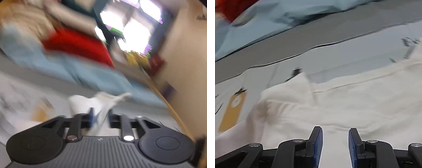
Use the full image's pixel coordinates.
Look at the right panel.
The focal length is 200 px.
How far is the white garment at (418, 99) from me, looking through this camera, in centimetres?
27.3 cm.

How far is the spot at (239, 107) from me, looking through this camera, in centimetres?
45.8 cm.

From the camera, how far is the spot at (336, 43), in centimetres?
46.8 cm.

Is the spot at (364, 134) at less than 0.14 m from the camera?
No.

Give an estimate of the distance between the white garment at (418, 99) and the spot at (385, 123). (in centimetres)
6.3 cm.

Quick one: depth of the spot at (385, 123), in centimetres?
27.3 cm.

